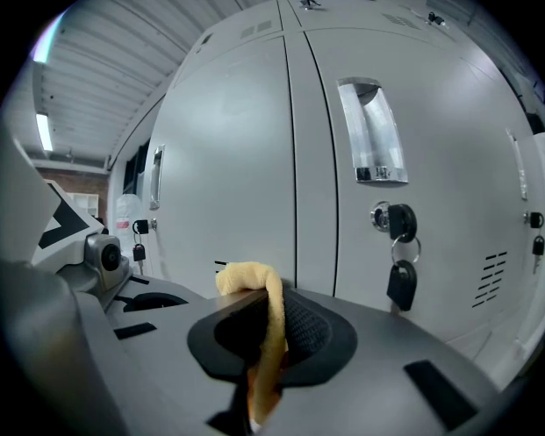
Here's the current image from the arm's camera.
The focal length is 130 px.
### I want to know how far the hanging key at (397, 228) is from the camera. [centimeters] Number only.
6.4

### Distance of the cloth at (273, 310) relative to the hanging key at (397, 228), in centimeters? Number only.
10.6

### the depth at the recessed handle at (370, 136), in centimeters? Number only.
7.5

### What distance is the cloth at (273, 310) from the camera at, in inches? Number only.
3.6

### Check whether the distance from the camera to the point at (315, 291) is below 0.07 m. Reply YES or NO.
NO.

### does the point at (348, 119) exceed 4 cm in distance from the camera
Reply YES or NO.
YES.

